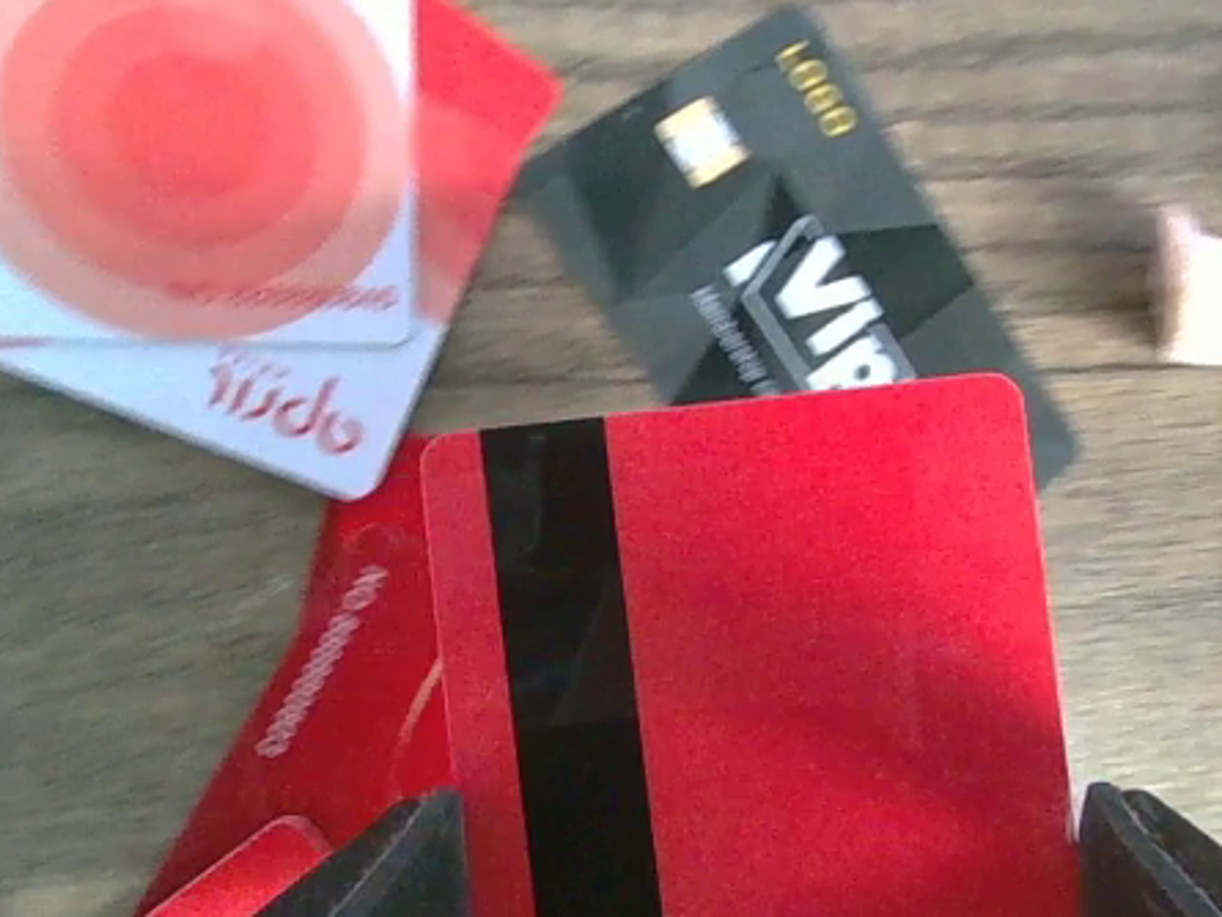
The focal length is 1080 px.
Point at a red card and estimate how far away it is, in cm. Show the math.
Location: (745, 635)
Edge pixels: (469, 804), (1061, 741)
Size in pixels = sqrt((1061 - 469)^2 + (804 - 741)^2) = 595 px
True size ≈ 5.2 cm
Distance from the camera = focal length * true size / size in pixels = 1080 * 5.2 / 595 = 9.4 cm
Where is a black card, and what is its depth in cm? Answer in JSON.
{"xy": [751, 234], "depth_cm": 16.1}
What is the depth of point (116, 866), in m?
0.135
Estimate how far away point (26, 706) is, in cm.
13.2
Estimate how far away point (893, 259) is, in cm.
16.8
